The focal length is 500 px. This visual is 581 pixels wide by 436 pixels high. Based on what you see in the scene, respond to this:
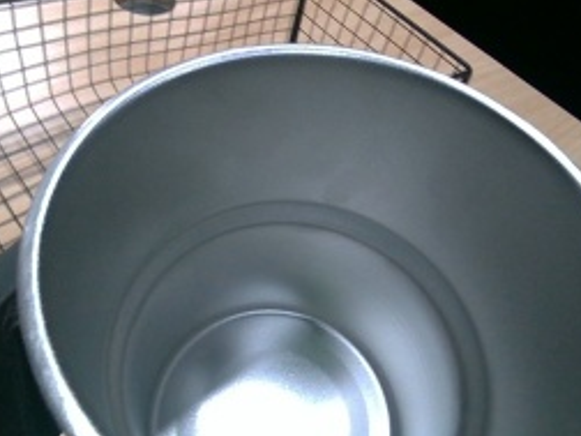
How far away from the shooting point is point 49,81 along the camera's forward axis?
1.060ft

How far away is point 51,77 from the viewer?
317 mm

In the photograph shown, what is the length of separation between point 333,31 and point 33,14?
0.235m

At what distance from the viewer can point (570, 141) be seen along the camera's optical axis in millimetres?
409

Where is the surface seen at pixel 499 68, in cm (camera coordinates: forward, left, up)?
(45.7, -18.9, 13.5)

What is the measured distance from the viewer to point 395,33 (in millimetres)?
460

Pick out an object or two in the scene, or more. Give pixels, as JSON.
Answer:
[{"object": "cup", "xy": [330, 307]}]

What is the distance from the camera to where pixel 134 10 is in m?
0.407

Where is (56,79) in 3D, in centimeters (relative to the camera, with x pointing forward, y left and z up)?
(32.6, 15.2, 9.0)

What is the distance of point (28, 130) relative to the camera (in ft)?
0.964

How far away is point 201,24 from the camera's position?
40.2 cm

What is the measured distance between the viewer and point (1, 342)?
64 mm
